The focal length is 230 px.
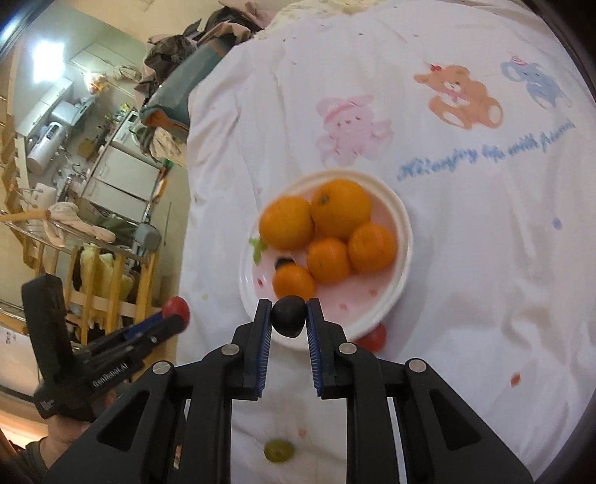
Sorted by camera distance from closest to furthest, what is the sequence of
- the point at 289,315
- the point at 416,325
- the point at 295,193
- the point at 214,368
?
the point at 214,368 < the point at 289,315 < the point at 416,325 < the point at 295,193

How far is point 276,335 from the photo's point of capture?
0.21 metres

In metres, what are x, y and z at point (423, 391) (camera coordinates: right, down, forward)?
(0.041, 0.044, 0.050)

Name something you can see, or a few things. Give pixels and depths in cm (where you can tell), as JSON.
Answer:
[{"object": "small red tomato", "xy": [373, 338], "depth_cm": 17.2}, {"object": "wooden rack", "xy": [108, 283], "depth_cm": 134.8}, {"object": "dark grape", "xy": [289, 315], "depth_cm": 11.1}, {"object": "green grape", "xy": [278, 449]}, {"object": "plate", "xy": [404, 268], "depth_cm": 16.9}]

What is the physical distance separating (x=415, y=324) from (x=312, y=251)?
0.12 metres

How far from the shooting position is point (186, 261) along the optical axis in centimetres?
35.5

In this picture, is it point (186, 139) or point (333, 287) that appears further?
point (186, 139)

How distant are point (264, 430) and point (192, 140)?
534mm

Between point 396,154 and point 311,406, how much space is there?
27.9cm

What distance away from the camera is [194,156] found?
1.484 feet

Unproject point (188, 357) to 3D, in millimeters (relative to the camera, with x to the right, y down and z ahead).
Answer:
(-149, 162, 289)

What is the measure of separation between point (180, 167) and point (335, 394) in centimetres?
240.6

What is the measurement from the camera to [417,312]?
165mm

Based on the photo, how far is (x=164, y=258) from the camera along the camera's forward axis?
1.60 m

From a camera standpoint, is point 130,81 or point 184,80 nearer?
point 184,80

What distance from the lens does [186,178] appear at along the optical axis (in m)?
1.80

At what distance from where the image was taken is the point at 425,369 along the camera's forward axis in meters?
0.06

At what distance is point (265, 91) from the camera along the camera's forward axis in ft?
1.39
